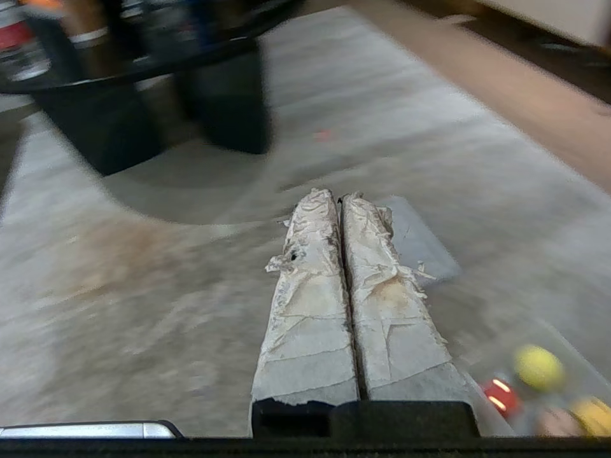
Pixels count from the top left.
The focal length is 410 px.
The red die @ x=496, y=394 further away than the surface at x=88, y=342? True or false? False.
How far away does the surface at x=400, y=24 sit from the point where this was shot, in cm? 188.1 centimeters.
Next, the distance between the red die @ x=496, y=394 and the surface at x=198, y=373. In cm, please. 53.6 centimeters.
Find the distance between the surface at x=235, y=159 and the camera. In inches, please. 50.4 inches.
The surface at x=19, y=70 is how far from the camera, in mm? 782 millimeters.
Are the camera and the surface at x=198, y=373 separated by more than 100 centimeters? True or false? False.
